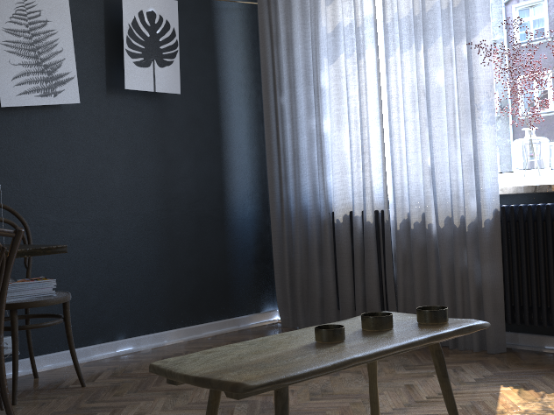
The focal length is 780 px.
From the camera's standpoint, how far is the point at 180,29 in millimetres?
4848

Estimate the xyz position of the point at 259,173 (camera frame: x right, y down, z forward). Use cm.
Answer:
(-12, -23, 529)

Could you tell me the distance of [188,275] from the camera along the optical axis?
4.83m

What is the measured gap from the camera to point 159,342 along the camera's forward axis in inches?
182

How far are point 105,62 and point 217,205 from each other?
1.17 metres

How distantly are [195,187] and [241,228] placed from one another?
466mm

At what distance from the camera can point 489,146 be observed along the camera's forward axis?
156 inches

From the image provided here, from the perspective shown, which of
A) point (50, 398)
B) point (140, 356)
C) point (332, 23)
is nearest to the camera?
point (50, 398)

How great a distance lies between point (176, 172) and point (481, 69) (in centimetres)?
190

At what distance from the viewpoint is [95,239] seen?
4368 mm

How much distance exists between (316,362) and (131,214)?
3241 millimetres

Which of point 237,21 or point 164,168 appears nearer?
point 164,168

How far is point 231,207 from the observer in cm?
510

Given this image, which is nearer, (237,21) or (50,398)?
(50,398)

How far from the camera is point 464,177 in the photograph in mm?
4009

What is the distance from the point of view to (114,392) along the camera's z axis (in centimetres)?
352

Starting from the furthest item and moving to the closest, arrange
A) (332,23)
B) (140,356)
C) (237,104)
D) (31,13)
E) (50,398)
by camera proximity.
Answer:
(237,104) → (332,23) → (140,356) → (31,13) → (50,398)

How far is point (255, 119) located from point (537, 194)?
2.01 metres

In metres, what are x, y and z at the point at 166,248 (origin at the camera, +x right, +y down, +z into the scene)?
(-0.67, 0.25, 4.72)

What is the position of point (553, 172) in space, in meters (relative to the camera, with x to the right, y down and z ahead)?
(1.42, -0.18, 4.12)

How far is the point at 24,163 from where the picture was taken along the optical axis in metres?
4.07

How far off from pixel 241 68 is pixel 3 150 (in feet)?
5.95

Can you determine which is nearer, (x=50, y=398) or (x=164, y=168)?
(x=50, y=398)
